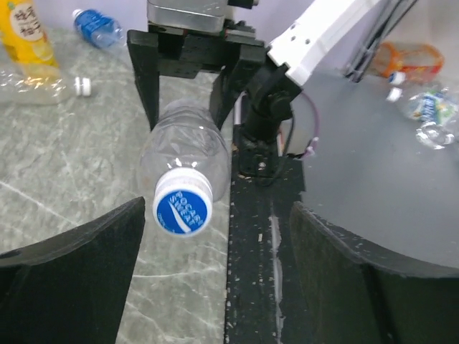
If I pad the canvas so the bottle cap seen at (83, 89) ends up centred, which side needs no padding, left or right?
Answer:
right
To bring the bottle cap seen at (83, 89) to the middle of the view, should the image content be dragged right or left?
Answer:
right
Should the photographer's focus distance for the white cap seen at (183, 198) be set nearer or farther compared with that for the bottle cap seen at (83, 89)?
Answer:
nearer
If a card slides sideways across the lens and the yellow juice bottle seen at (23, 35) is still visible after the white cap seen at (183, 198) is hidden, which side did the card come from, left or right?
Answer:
right
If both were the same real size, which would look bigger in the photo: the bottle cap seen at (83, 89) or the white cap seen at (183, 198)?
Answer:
the white cap
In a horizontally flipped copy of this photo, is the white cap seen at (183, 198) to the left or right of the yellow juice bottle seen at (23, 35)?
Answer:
left
